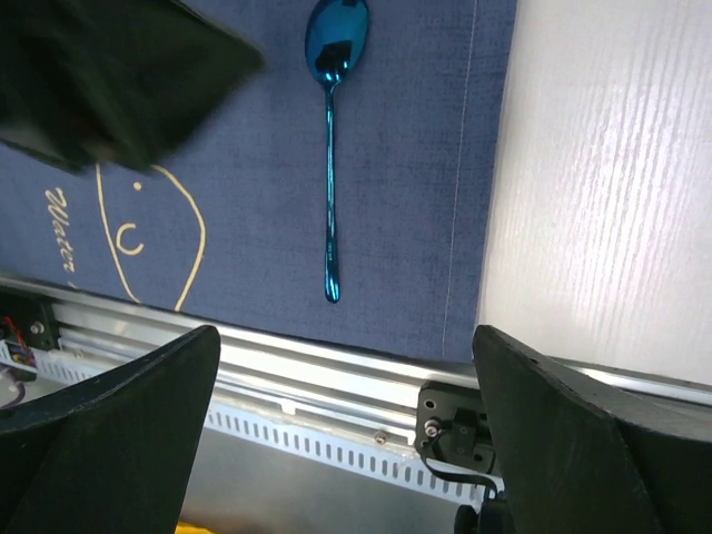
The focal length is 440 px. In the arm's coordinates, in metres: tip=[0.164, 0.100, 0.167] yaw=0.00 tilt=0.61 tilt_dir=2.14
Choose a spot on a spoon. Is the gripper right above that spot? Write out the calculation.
Spoon: pixel (337, 28)
Where the gripper would land: (430, 222)
Error right in the image ≈ -0.061 m
Error up in the image ≈ 0.113 m
Image right, in the arm's axes = (cos(yaw), sin(yaw)) = (cos(0.00), sin(0.00)) = (1.000, 0.000)
Image up, in the arm's axes = (-sin(yaw), cos(yaw)) = (0.000, 1.000)
Move = error right × image right + error up × image up = -0.061 × (1.000, 0.000) + 0.113 × (0.000, 1.000) = (-0.061, 0.113) m
New position = tip + move = (0.164, 0.100) + (-0.061, 0.113) = (0.103, 0.213) m
Length of the move = √((-0.061)² + 0.113²) = 0.128 m
Lined up (within 0.02 m)? 0.128 ≥ 0.02, so no
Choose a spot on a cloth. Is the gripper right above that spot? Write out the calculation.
Cloth: pixel (214, 236)
Where the gripper would land: (430, 222)
Error right in the image ≈ -0.176 m
Error up in the image ≈ -0.031 m
Image right, in the arm's axes = (cos(yaw), sin(yaw)) = (cos(0.00), sin(0.00)) = (1.000, 0.000)
Image up, in the arm's axes = (-sin(yaw), cos(yaw)) = (0.000, 1.000)
Move = error right × image right + error up × image up = -0.176 × (1.000, 0.000) + (-0.031) × (0.000, 1.000) = (-0.176, -0.031) m
New position = tip + move = (0.164, 0.100) + (-0.176, -0.031) = (-0.012, 0.069) m
Length of the move = √((-0.176)² + (-0.031)²) = 0.179 m
Lined up (within 0.02 m)? 0.179 ≥ 0.02, so no
